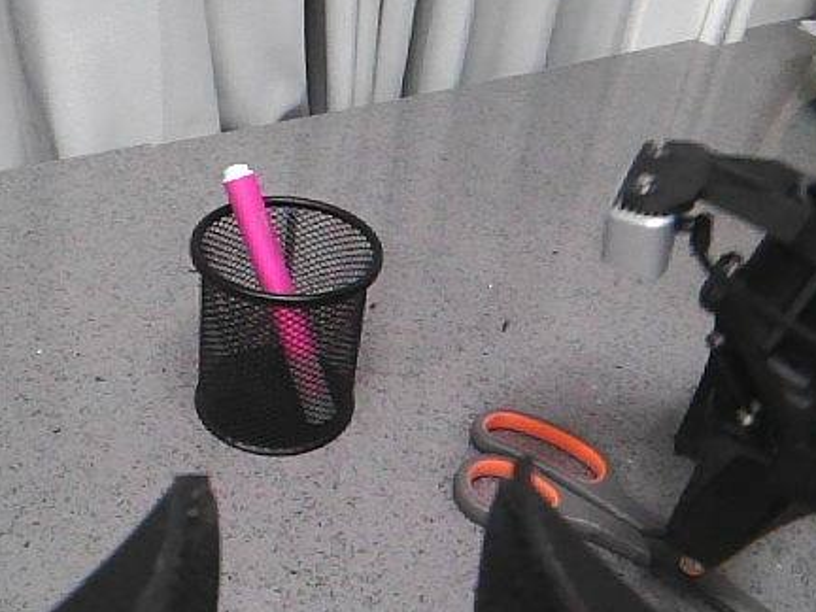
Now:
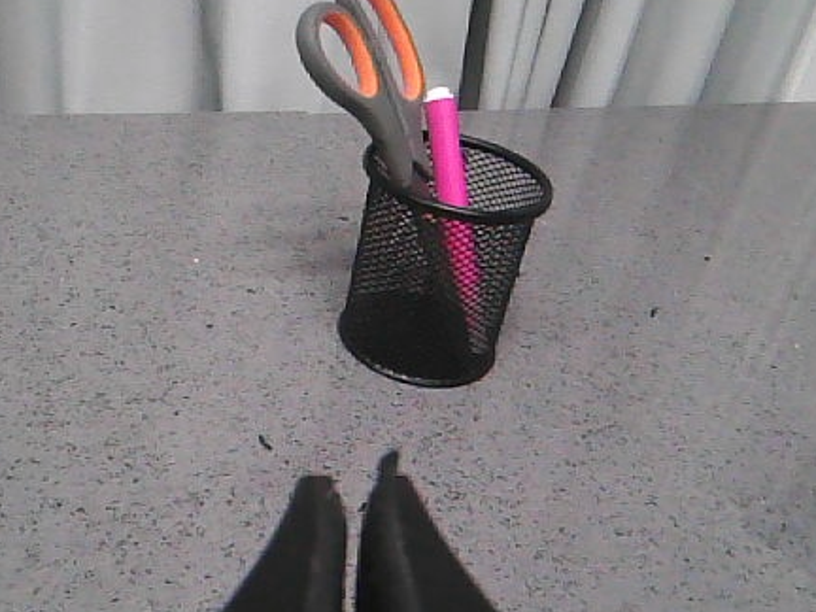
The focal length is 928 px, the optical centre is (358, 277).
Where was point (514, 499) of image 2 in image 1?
[375, 573]
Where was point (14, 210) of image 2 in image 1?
out of view
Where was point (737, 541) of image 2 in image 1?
hidden
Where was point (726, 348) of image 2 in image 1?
[575, 354]
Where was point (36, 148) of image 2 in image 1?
out of view
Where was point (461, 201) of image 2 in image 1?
[288, 288]
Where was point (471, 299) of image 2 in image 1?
[312, 375]
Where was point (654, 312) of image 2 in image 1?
[505, 326]
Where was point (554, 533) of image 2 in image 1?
[414, 603]
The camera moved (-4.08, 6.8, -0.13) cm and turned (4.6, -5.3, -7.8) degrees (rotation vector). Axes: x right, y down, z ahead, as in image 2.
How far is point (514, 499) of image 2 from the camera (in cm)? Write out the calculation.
Same point in image 1: (375, 573)
Lens distortion: small
With the camera's turn undone = (375, 573) rotated by (-4.6, 5.3, 7.8) degrees = (416, 664)
Parallax in y = 664 - 499 = 165 px
Pixels from centre = 664 - 277 = 387 px
Depth = (focal length · move down - pixels from centre · move ahead) / parallax = (928 · 6.8 - 387 · (-0.13)) / 165 = (6310.4 - (-50.31)) / 165 = 6360.71 / 165 = 38.5 cm
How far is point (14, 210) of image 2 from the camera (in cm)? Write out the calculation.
Same point in image 1: out of view, so can't triangulate
Estimated depth ≈ 50.8 cm
